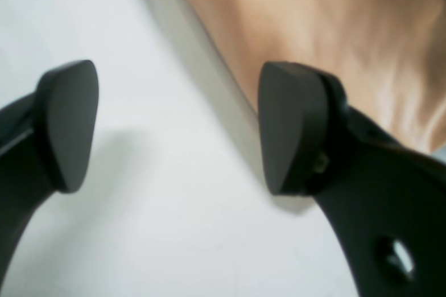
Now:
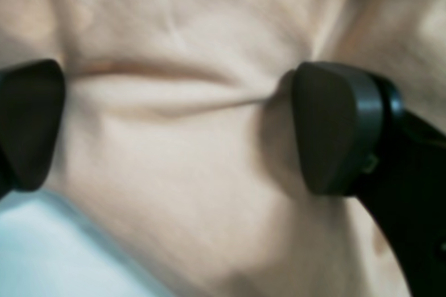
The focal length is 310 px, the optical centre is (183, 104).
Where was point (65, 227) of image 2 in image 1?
[181, 72]
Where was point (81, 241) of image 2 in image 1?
[189, 86]
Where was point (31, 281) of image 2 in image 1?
[139, 108]
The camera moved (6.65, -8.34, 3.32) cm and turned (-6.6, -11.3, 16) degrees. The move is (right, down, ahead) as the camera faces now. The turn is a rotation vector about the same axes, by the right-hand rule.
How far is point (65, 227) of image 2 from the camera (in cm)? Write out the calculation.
Match in image 1: (181, 72)
Lens distortion: small
Corrected for the turn = (181, 72) rotated by (6.6, 11.3, -16) degrees = (228, 28)
Disparity in y = 28 - 227 = -199 px
Pixels from centre = 28 - 104 = -76 px
Depth = (focal length * move down - pixels from centre * move ahead) / disparity = (310 * (-8.34) - (-76) * 3.32) / (-199) = (-2585.4 - (-252.32)) / (-199) = -2333.08 / (-199) = 11.7 cm
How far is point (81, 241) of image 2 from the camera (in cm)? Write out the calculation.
Match in image 1: (189, 86)
Lens distortion: small
Corrected for the turn = (189, 86) rotated by (6.6, 11.3, -16) degrees = (240, 40)
Disparity in y = 40 - 241 = -201 px
Pixels from centre = 40 - 104 = -64 px
Depth = (focal length * move down - pixels from centre * move ahead) / disparity = (310 * (-8.34) - (-64) * 3.32) / (-201) = (-2585.4 - (-212.48)) / (-201) = -2372.92 / (-201) = 11.8 cm
